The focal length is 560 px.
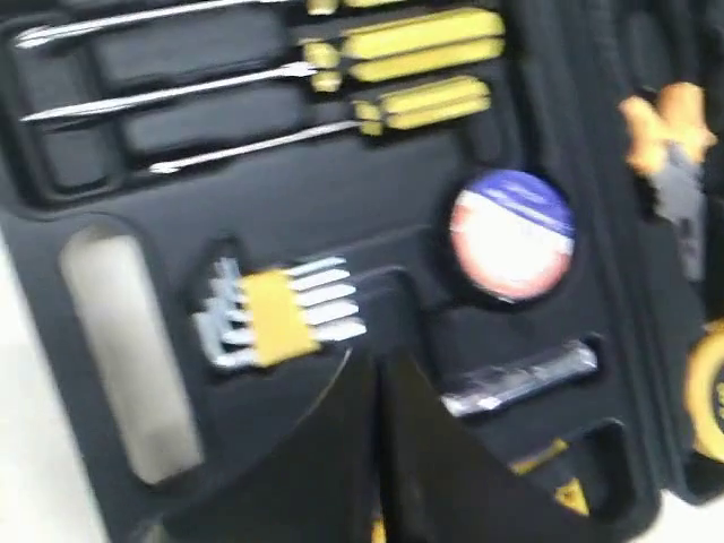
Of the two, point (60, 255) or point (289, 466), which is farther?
point (60, 255)

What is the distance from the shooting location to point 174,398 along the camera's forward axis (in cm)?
21.6

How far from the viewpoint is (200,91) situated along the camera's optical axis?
0.208 metres

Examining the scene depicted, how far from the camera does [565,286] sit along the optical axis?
242mm

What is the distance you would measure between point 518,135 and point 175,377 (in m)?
0.173

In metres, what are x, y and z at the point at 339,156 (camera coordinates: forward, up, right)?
(0.220, 0.036, -0.008)

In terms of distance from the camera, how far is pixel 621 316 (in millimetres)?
247

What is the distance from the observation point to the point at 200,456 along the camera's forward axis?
20.9cm

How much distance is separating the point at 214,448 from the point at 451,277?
0.376 ft

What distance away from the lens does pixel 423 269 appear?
0.234 meters

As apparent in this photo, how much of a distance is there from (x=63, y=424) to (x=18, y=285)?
0.192 ft

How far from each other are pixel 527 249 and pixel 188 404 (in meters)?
0.148

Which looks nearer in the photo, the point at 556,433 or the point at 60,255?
the point at 60,255

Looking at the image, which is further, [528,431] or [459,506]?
[528,431]

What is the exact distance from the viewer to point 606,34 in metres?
0.254

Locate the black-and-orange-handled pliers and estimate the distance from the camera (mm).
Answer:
[663, 146], 258 mm

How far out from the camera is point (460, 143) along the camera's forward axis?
23.4 centimetres

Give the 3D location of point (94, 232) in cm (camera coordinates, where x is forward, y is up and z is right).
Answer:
(19.9, 0.6, -9.4)
